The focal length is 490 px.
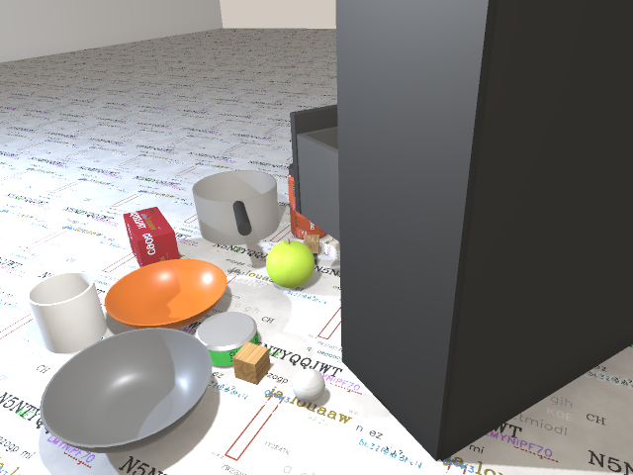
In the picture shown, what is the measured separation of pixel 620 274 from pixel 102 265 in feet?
2.710

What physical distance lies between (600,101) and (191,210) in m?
0.884

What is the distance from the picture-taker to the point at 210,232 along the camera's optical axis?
96.6cm

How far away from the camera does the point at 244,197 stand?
1.092m

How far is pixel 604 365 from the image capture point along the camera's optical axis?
0.635 metres

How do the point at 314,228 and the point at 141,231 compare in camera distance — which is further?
the point at 314,228

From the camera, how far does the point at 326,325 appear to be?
0.731 m

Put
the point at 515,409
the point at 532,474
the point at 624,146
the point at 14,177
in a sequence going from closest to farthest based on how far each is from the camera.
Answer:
the point at 624,146, the point at 532,474, the point at 515,409, the point at 14,177

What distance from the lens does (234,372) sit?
2.086ft

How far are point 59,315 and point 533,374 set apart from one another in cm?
60.5

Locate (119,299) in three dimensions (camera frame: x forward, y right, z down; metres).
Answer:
(0.762, -0.307, 0.096)

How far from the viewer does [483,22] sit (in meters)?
0.322

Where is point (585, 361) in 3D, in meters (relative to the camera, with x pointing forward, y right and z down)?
(0.609, 0.334, 0.154)

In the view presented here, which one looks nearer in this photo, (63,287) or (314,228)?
(63,287)

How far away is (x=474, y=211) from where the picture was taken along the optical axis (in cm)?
38.4

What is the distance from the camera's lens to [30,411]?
1.975ft

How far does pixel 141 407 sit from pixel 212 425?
0.094 meters
